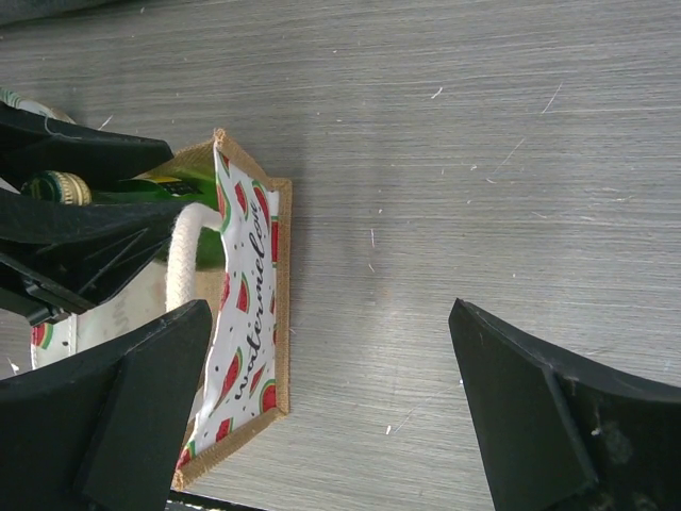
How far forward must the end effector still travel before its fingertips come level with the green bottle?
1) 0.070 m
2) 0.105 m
1
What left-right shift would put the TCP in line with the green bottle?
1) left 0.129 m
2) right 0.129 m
1
